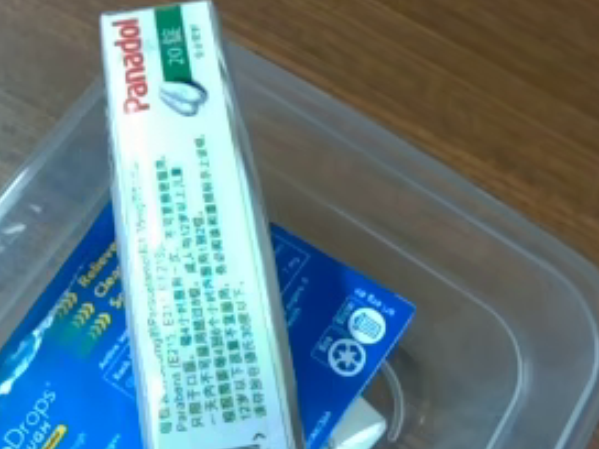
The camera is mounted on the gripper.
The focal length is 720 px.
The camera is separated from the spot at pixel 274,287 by 12.7 cm.
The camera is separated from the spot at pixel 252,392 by 11.6 cm.
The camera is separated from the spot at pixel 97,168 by 17.3 cm.
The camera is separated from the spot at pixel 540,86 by 29.5 cm.
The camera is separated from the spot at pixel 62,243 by 17.8 cm.
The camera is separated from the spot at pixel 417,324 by 25.7 cm.
